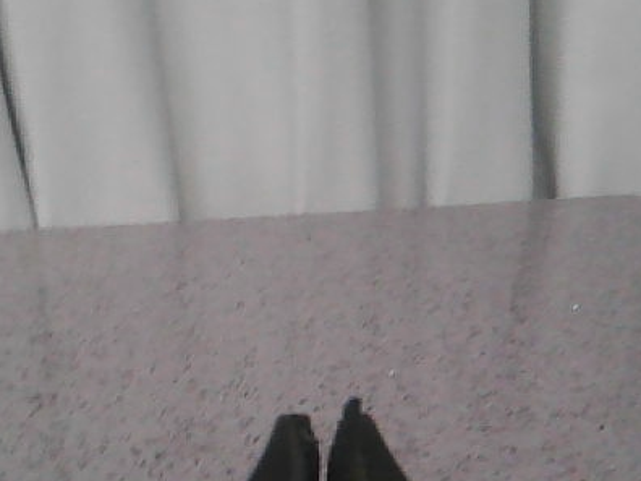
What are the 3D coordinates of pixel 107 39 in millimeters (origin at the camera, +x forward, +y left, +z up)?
(547, 145, 136)

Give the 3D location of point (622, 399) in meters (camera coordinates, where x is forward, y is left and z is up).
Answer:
(0.382, -0.144, -0.076)

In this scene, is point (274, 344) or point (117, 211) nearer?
point (274, 344)

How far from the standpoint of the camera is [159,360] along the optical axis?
41.2 centimetres

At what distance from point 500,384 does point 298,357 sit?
0.340 feet

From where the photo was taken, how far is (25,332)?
44.1 centimetres

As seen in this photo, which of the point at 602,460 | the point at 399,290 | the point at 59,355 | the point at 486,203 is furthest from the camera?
the point at 486,203

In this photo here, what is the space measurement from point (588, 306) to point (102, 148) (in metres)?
0.35

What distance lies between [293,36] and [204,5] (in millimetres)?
74

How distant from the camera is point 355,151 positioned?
614 mm

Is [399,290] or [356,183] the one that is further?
[356,183]

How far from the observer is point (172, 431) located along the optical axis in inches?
13.96

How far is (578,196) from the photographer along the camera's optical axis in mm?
665

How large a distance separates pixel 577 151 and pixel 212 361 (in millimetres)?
392

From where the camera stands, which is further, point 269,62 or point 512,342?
point 269,62

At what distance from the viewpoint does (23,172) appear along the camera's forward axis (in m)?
0.58

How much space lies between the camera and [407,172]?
651mm

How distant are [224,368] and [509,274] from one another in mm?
209

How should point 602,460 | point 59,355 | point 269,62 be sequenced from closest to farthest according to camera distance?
point 602,460
point 59,355
point 269,62

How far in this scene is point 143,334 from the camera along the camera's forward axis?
43.8 cm

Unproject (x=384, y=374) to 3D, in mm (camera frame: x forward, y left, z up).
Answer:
(399, -32, -67)

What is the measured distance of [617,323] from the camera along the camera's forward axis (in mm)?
455

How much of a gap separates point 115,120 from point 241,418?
0.938 feet
